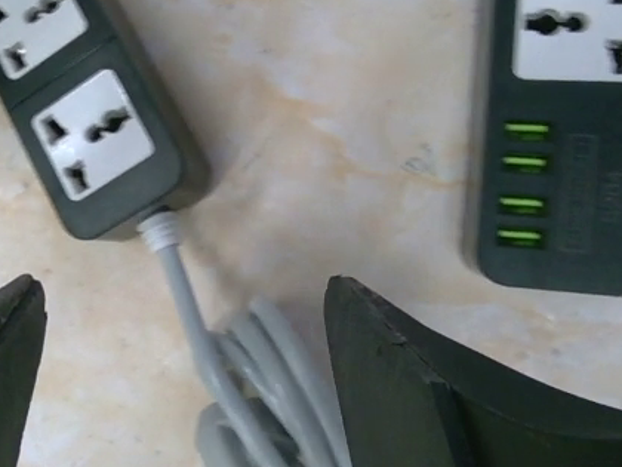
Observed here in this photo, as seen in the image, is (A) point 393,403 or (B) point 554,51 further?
(B) point 554,51

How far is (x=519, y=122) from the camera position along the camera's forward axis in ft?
0.650

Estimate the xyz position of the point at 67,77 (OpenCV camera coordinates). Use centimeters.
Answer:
(-8.2, -5.3, 20.5)

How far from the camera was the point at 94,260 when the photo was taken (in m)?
0.243

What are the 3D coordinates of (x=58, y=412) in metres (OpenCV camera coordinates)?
(-0.101, 0.072, 0.248)

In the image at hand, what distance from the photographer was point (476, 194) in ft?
0.674

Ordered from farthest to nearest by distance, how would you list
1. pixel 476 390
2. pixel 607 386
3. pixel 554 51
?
pixel 607 386 → pixel 554 51 → pixel 476 390

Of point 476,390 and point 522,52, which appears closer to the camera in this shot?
point 476,390

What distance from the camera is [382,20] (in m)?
0.229

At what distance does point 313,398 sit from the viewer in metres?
0.198

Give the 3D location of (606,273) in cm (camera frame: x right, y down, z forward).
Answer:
(8.2, 1.1, 19.7)

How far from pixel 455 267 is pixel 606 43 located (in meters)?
0.083

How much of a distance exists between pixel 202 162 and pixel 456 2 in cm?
10.4

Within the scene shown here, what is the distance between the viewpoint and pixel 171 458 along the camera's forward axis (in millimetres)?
244

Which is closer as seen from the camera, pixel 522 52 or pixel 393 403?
pixel 393 403

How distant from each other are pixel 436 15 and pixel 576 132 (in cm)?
6.5

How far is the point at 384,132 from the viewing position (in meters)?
0.231

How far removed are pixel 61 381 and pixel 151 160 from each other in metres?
0.106

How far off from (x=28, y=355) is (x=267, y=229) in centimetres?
11.8

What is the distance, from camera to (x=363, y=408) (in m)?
0.121

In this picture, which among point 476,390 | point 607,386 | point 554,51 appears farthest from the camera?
point 607,386

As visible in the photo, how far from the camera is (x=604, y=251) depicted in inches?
7.76

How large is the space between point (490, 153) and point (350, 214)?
55 mm
